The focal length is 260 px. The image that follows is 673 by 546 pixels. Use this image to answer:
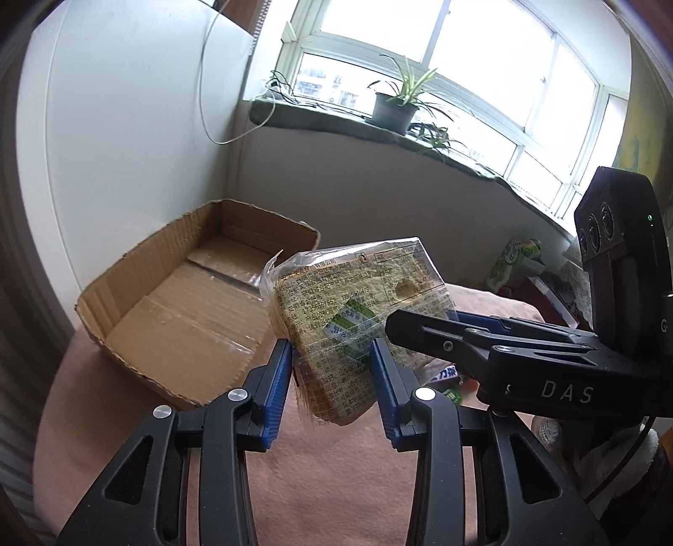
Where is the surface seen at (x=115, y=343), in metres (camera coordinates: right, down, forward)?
(-0.214, 0.064, 0.184)

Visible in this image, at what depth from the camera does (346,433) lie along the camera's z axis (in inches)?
7.94

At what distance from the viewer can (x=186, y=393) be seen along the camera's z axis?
0.598 ft

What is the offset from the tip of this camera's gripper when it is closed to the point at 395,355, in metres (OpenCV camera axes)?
(0.034, 0.006, 0.000)

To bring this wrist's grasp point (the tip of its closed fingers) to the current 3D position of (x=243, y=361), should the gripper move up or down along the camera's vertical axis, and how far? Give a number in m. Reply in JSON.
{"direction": "down", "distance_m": 0.044}

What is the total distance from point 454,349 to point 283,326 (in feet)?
0.250

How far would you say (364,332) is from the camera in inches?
4.89

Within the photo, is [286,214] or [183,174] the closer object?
[183,174]

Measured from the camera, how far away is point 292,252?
353mm

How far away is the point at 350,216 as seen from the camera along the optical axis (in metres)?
0.815

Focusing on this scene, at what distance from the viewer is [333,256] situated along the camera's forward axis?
0.453 feet

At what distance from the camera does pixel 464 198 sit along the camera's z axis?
0.781 metres

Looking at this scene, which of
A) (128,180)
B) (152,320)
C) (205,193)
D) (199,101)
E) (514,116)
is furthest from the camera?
(514,116)

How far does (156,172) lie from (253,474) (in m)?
0.423

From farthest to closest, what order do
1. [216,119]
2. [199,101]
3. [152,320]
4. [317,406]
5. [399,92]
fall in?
[399,92], [216,119], [199,101], [152,320], [317,406]

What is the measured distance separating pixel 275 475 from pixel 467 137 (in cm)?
183.1

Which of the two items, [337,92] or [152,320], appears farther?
[337,92]

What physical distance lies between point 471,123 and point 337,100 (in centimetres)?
86.1

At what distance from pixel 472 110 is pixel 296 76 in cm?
106.5

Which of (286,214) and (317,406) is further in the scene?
(286,214)

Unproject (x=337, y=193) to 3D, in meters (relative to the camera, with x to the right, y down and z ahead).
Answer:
(0.019, -0.263, 0.766)

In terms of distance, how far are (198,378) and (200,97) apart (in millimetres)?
485

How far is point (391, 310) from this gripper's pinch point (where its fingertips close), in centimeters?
3.8

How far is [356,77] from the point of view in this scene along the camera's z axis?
112.4cm

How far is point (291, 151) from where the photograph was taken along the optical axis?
0.679 meters

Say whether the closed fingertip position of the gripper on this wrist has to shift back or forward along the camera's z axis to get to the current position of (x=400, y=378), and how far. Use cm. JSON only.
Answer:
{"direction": "back", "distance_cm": 4.4}

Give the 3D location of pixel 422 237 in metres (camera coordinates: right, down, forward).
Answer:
(0.323, -0.148, 0.878)
